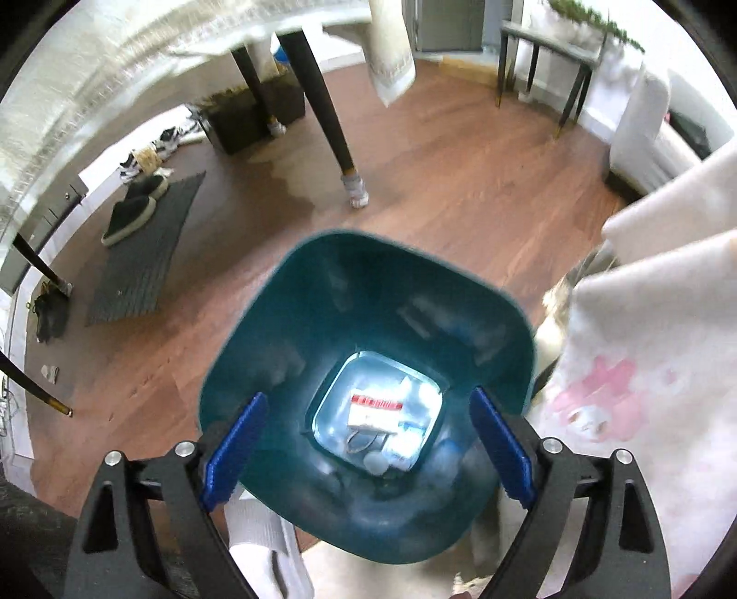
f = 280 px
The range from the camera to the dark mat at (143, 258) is 66 cm.
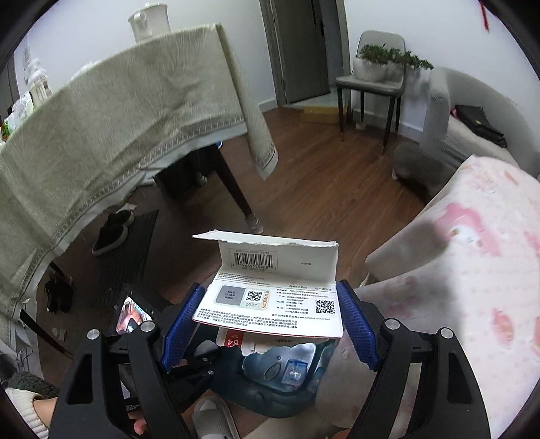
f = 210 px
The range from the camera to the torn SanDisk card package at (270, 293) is 11 cm.
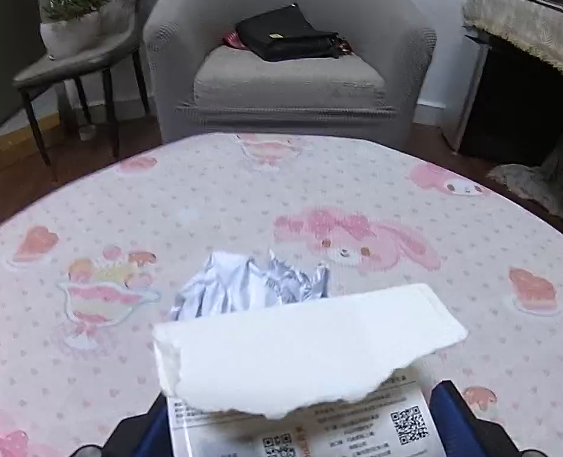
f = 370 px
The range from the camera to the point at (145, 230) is 19 cm.
